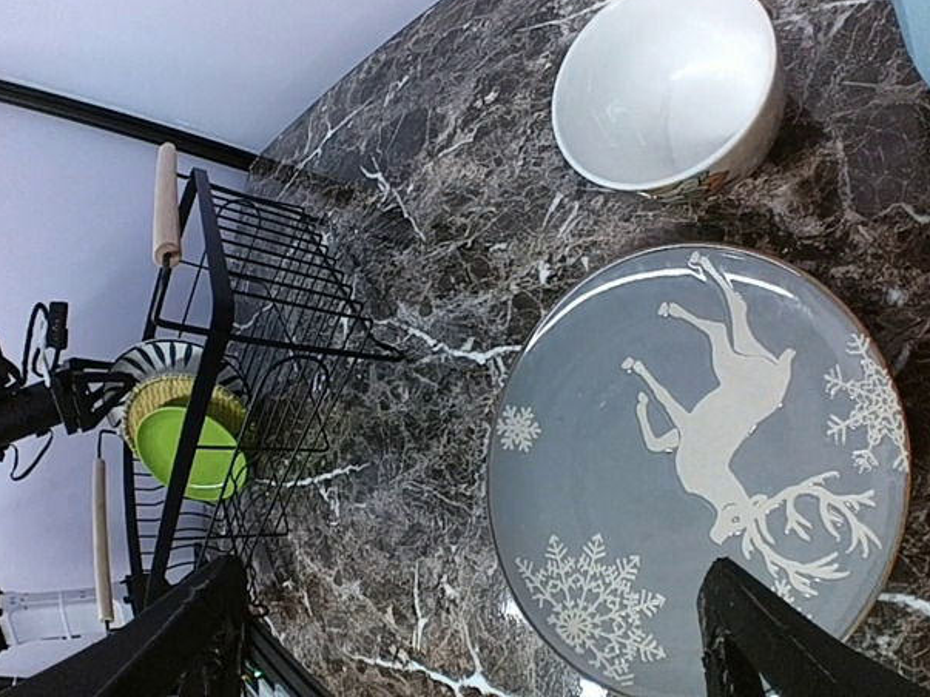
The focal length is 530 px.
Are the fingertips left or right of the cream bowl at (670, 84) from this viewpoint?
left
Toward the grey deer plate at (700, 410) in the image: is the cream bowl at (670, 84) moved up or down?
down
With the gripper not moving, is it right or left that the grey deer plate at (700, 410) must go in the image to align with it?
left
